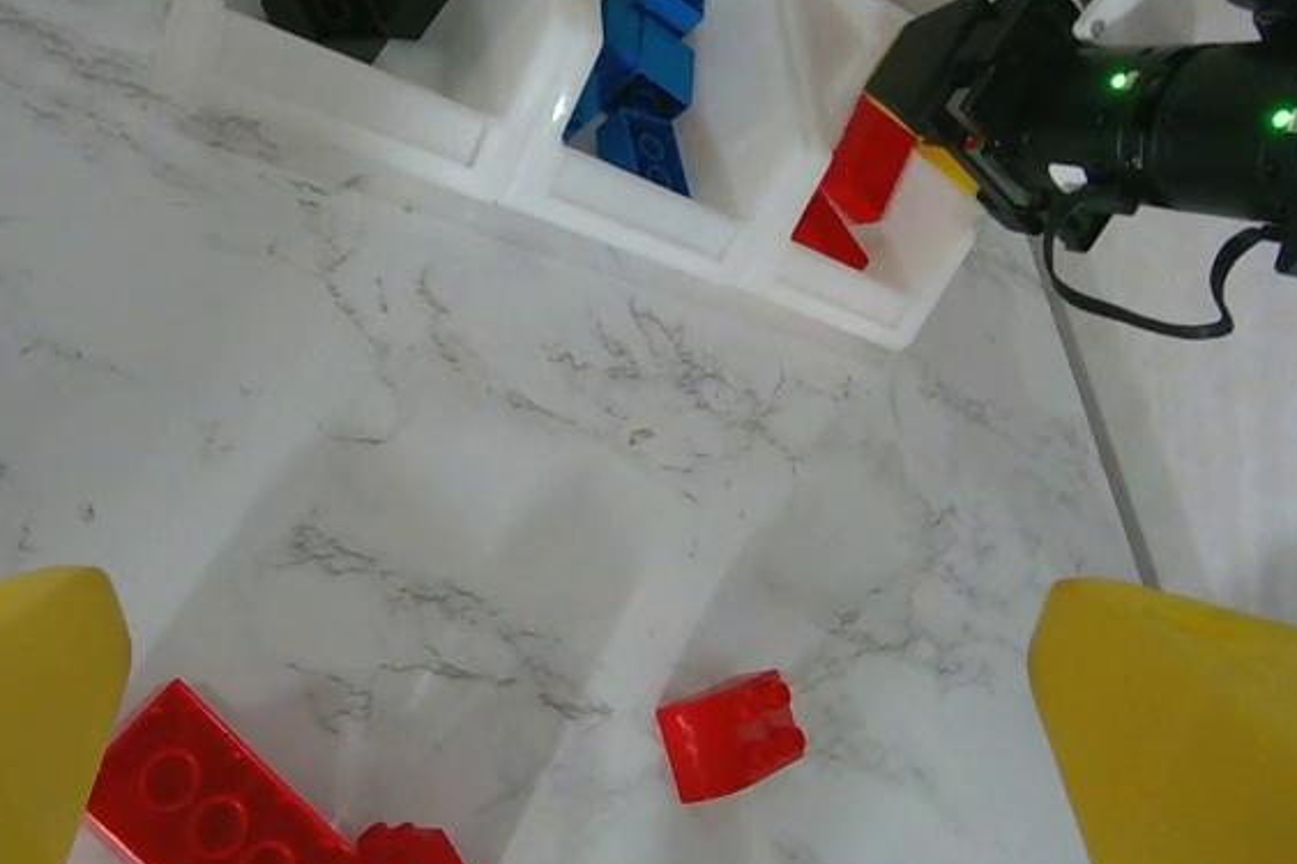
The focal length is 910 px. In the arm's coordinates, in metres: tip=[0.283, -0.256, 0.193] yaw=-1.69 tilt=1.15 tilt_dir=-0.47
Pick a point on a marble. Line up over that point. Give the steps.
Marble: pixel (445, 494)
Going straight down, the gripper lands at: (162, 734)
Offset right in the image ≈ 0.079 m
Offset up in the image ≈ 0.082 m
Image right, in the arm's axes = (cos(yaw), sin(yaw)) = (cos(-1.69), sin(-1.69)) = (-0.119, -0.993)
Image up, in the arm's axes = (-sin(yaw), cos(yaw)) = (0.993, -0.119)
Move = offset right × image right + offset up × image up = 0.079 × (-0.119, -0.993) + 0.082 × (0.993, -0.119) = (0.072, -0.088) m
New position = tip + move = (0.283, -0.256) + (0.072, -0.088) = (0.355, -0.344) m
Distance to move = √(0.072² + (-0.088)²) = 0.114 m
Lined up to begin with (within 0.02 m)? 0.114 ≥ 0.02, so no
